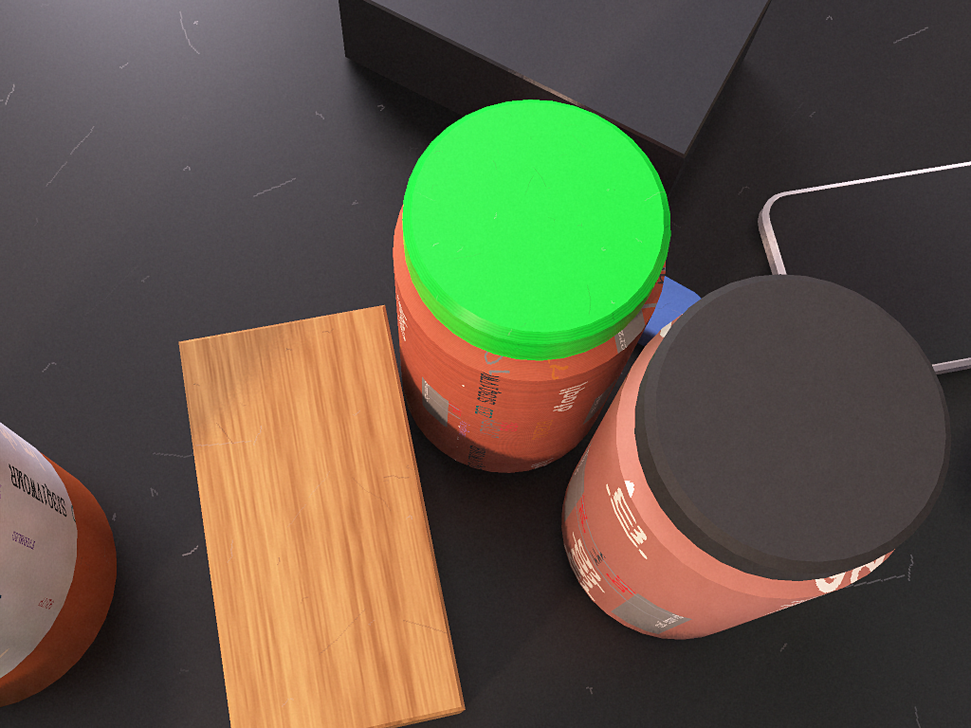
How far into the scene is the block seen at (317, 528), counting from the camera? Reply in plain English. I'd estimate 28.7 centimeters.
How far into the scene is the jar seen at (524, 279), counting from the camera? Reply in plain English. I'd estimate 24.0 centimeters.
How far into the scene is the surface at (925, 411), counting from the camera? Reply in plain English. I'd estimate 22.5 centimeters.
